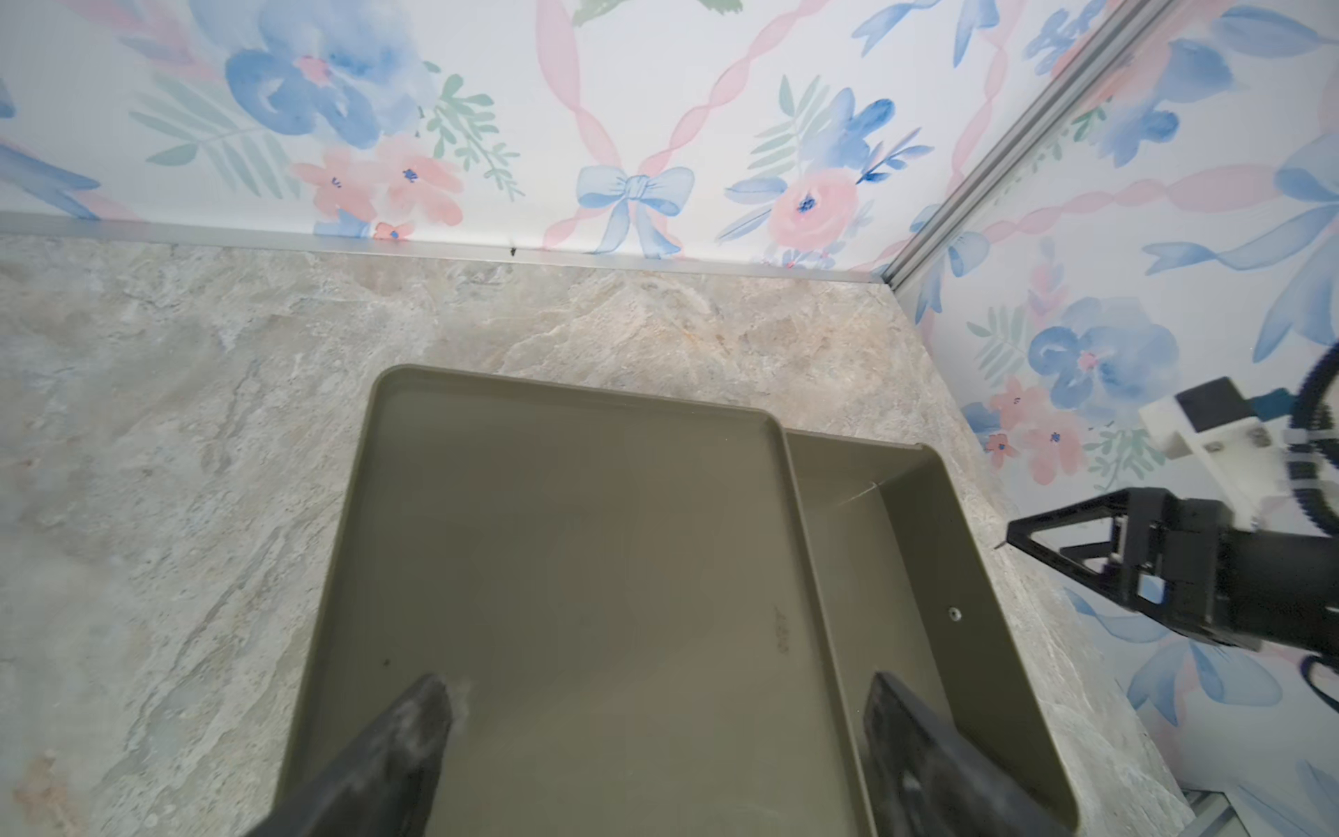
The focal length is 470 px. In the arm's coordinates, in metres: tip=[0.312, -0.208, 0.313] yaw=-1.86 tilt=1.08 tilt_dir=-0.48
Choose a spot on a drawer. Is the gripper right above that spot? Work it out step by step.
Drawer: at (935, 551)
Where the gripper would land: (577, 716)
Offset right in the picture ≈ 0.239 m
Offset up in the picture ≈ 0.093 m
Picture right, in the arm's axes = (cos(yaw), sin(yaw)) = (cos(-1.86), sin(-1.86)) = (-0.285, -0.958)
Picture up, in the arm's axes = (-sin(yaw), cos(yaw)) = (0.958, -0.285)
Move = offset right * picture right + offset up * picture up = 0.239 * (-0.285, -0.958) + 0.093 * (0.958, -0.285) = (0.021, -0.255) m
New position = tip + move = (0.312, -0.208) + (0.021, -0.255) = (0.333, -0.463) m
Distance to move = sqrt(0.021^2 + (-0.255)^2) = 0.256 m
Lined up (within 0.02 m)? 0.256 >= 0.02, so no
